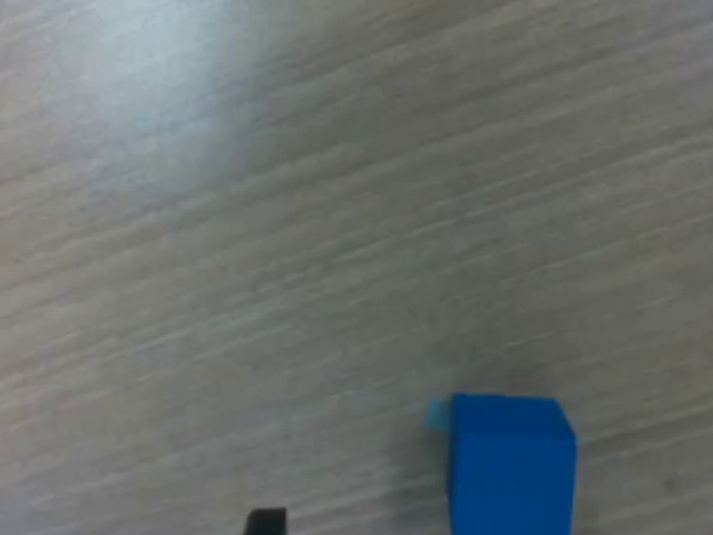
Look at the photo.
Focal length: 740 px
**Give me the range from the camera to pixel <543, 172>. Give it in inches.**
6.9

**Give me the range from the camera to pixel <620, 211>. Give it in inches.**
6.9

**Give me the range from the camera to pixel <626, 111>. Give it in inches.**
6.8

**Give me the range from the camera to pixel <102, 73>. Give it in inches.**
7.1

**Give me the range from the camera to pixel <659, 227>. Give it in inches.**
6.9

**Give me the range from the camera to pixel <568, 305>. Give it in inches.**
7.1

